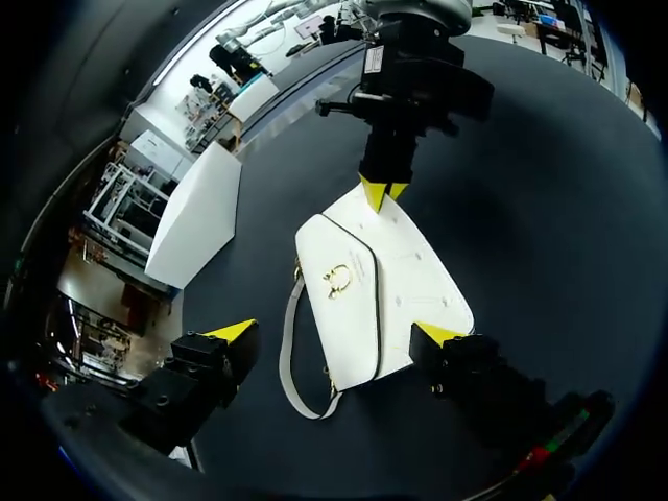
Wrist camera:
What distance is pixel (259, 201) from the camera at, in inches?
19.7 in
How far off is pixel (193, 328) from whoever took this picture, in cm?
44.7 cm
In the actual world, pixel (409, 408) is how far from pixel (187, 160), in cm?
543.1 cm
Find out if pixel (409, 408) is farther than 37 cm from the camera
No
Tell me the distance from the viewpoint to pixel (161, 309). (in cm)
291.9 cm
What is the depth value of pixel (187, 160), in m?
3.868 m
